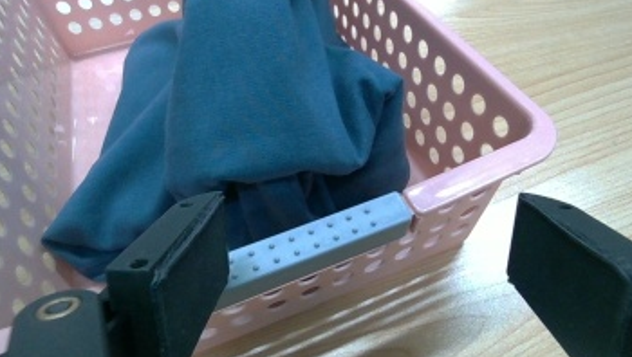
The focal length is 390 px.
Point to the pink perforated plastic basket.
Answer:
(495, 145)

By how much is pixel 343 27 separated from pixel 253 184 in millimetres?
172

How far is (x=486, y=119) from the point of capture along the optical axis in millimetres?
164

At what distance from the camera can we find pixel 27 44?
253 millimetres

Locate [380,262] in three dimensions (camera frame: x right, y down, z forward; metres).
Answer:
(0.029, 0.038, 0.173)

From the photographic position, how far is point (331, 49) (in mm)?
176

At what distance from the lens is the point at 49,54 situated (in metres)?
0.282

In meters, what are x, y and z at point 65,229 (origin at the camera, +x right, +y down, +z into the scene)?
(-0.111, 0.023, 0.179)

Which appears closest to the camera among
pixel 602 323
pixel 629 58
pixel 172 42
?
pixel 602 323

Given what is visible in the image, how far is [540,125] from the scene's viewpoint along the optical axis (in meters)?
0.139

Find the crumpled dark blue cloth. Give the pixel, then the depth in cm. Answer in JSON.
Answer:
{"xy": [260, 91], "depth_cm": 12.9}

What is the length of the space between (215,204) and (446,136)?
0.140 metres

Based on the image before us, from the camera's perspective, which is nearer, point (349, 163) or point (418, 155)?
point (349, 163)

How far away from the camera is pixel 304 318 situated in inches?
7.17

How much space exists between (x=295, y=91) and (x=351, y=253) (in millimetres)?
56

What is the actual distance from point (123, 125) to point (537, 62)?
293mm

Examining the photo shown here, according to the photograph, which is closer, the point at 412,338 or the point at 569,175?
the point at 412,338

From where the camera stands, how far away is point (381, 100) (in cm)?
15.0

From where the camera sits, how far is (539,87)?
0.276 metres
